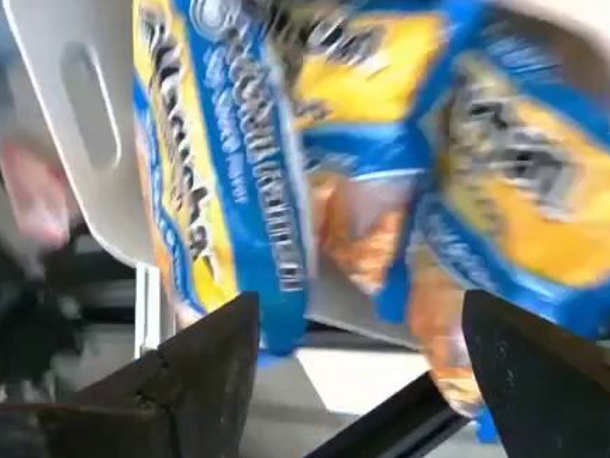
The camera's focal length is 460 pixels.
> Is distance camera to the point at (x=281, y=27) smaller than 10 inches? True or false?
true
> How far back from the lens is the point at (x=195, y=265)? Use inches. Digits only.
5.8
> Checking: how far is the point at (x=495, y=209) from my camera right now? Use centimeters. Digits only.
12.0
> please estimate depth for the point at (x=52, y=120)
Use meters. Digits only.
0.184
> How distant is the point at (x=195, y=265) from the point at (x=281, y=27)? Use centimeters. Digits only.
8.3
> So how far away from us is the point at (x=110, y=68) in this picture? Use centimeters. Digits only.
20.0
